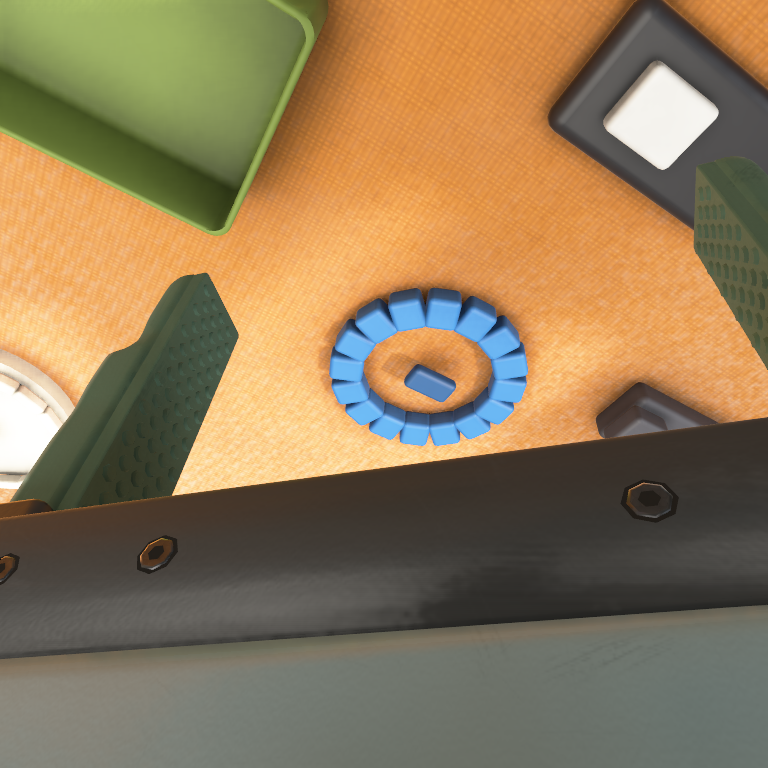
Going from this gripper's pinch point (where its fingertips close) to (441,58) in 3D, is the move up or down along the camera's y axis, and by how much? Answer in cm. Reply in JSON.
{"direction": "up", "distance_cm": 10.7}

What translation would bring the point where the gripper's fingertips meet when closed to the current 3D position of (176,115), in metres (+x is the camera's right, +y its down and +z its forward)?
(-0.106, -0.092, 0.138)

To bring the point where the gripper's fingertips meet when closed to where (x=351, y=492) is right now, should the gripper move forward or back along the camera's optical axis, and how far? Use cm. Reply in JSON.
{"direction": "back", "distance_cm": 8.1}

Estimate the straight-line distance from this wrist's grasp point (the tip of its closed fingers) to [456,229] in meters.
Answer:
0.180

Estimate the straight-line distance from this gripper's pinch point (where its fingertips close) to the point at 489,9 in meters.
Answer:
0.162

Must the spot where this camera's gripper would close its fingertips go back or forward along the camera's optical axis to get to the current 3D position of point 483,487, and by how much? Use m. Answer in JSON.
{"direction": "back", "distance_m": 0.085}

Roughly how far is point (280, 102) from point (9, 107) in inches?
4.63

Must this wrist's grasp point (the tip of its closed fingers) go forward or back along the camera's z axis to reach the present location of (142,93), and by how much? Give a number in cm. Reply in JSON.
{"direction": "forward", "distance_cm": 13.2}

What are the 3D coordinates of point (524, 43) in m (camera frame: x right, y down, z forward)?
(0.058, -0.139, 0.262)

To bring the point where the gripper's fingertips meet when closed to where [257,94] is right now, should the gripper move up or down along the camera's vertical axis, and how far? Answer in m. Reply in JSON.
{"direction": "up", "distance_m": 0.097}

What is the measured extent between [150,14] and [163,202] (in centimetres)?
7.4

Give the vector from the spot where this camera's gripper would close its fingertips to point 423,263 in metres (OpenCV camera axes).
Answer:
(0.008, -0.034, 0.186)

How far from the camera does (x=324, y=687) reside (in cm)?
5.2

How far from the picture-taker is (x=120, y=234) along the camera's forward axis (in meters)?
0.335

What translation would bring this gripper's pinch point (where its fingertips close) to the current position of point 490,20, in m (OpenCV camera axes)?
(0.030, -0.117, 0.107)

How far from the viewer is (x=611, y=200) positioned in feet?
1.002

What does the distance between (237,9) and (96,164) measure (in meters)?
0.086

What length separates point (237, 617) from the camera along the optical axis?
60 mm

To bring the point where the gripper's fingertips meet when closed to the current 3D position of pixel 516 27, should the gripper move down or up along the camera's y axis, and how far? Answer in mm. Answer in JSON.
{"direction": "up", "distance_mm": 115}

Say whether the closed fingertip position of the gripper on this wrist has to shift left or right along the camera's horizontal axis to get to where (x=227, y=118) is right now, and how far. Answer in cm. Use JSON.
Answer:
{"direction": "left", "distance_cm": 8.3}
